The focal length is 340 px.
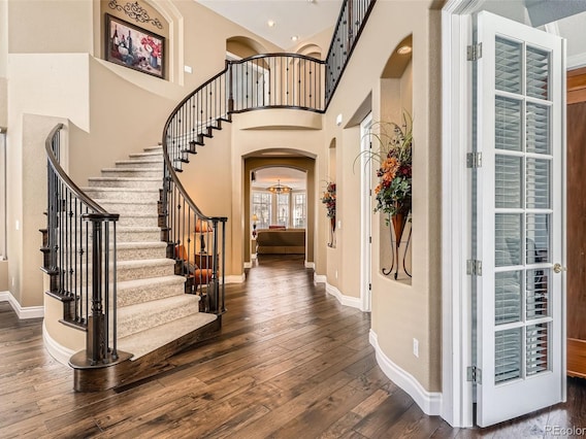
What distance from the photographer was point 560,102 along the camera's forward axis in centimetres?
232

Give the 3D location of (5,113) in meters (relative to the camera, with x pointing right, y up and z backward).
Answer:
(-4.34, 1.60, -4.95)

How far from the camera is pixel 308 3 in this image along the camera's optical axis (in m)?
7.62

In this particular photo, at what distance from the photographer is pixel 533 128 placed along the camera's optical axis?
7.36 feet

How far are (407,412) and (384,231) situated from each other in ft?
4.76

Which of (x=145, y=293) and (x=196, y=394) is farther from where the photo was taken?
(x=145, y=293)

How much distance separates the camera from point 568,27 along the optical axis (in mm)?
2614

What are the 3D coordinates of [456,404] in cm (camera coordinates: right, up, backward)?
(98, -112, -208)

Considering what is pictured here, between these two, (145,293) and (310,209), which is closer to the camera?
(145,293)

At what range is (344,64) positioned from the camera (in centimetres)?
457

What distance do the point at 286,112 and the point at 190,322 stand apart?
4274 mm

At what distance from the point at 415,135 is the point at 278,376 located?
2083 millimetres

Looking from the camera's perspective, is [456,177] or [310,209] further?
[310,209]

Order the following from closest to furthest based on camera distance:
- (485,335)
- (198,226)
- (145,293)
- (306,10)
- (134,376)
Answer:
(485,335)
(134,376)
(145,293)
(198,226)
(306,10)

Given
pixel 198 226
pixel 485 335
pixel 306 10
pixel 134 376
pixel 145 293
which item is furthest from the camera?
pixel 306 10

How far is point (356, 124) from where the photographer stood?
4.60 metres

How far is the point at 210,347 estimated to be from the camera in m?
3.22

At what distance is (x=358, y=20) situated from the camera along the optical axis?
397 cm

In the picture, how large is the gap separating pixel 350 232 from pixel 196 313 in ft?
7.53

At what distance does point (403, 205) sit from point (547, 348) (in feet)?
4.26

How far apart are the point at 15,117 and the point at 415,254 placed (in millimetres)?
5573

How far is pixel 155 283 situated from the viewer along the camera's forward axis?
3.47 metres

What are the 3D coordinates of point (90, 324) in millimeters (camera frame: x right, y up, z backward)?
(-1552, -801, -2531)
